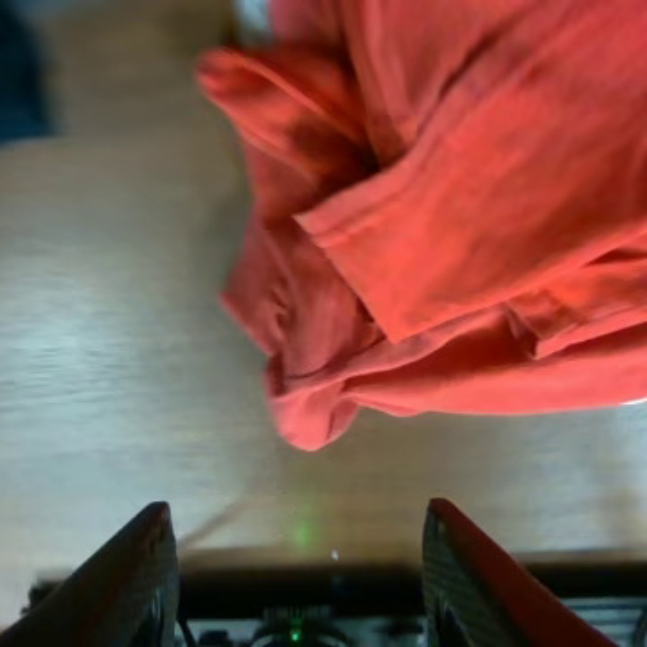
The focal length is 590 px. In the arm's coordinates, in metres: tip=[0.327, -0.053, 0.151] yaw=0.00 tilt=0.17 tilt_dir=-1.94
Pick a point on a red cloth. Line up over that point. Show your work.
Red cloth: pixel (563, 227)
Going straight down, the gripper lands at: (326, 199)
Offset right in the picture ≈ 0.085 m
Offset up in the picture ≈ -0.008 m
Picture right, in the arm's axes = (cos(yaw), sin(yaw)) = (cos(0.00), sin(0.00)) = (1.000, 0.000)
Picture up, in the arm's axes = (-sin(yaw), cos(yaw)) = (0.000, 1.000)
Move = offset right · picture right + offset up · picture up = 0.085 · (1.000, 0.000) + (-0.008) · (0.000, 1.000) = (0.085, -0.008) m
Goal = tip + move = (0.327, -0.053) + (0.085, -0.008) = (0.412, -0.061) m
Distance to move = √(0.085² + (-0.008)²) = 0.085 m
Already lined up (within 0.02 m)? 0.085 ≥ 0.02, so no
